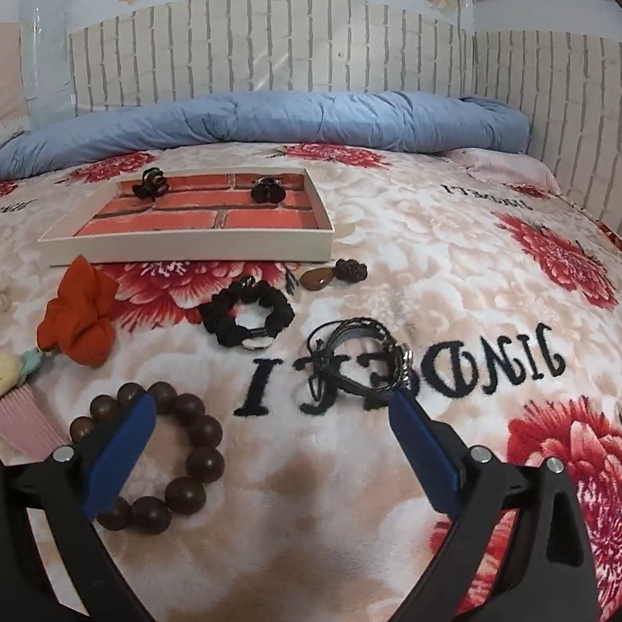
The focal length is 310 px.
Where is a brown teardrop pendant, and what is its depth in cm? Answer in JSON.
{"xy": [317, 279], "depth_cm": 27.2}
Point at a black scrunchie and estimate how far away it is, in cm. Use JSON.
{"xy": [248, 313], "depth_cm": 23.8}
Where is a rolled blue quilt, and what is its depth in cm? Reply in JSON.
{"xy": [260, 121], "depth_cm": 73.5}
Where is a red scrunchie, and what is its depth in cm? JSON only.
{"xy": [82, 316], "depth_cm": 16.0}
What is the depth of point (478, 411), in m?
0.154
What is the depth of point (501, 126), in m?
0.619
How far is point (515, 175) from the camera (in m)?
0.628
